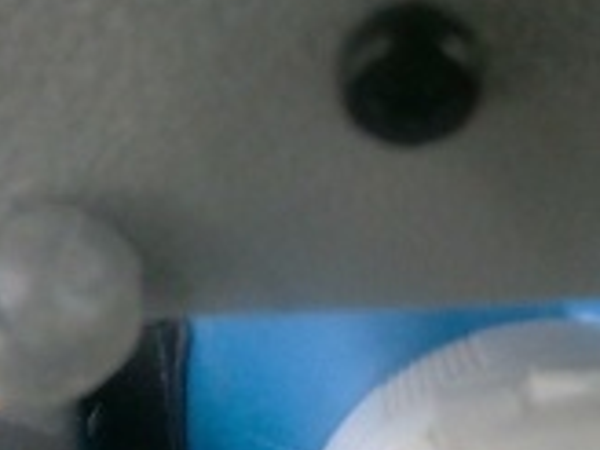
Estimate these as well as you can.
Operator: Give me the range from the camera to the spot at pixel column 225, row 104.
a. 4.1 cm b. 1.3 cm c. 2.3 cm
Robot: a. 4.1 cm
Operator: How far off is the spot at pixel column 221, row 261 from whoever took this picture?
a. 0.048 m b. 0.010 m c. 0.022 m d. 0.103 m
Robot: a. 0.048 m
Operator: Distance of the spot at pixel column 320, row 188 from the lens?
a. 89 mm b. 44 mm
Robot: b. 44 mm
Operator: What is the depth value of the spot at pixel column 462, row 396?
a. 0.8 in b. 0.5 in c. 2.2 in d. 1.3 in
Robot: c. 2.2 in
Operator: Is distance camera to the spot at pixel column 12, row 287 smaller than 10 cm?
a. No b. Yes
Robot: b. Yes
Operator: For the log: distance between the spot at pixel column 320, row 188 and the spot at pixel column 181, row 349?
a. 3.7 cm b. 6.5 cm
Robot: a. 3.7 cm
